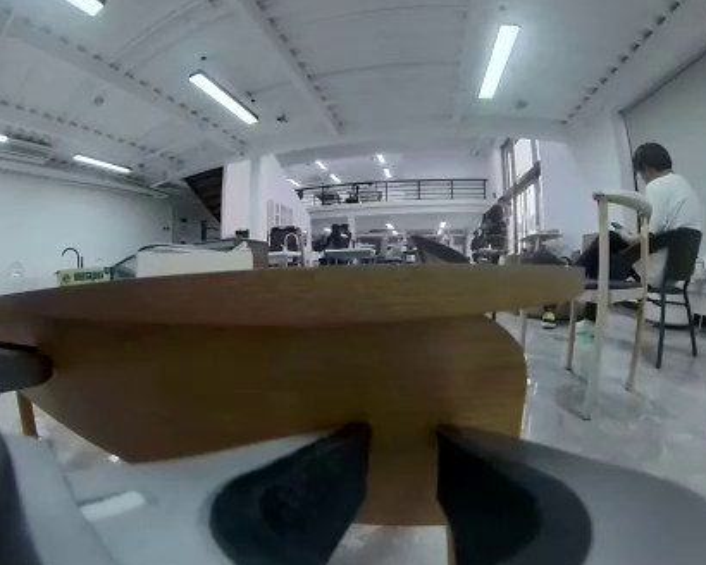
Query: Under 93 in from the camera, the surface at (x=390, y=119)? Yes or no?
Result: No
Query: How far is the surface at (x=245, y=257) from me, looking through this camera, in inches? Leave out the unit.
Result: 17.2
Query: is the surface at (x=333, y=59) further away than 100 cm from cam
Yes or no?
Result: Yes
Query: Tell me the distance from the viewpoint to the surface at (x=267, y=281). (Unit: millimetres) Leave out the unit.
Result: 81
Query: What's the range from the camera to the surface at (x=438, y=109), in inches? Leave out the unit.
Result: 135.1
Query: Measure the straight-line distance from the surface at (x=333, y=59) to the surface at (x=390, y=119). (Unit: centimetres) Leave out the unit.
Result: 154.9
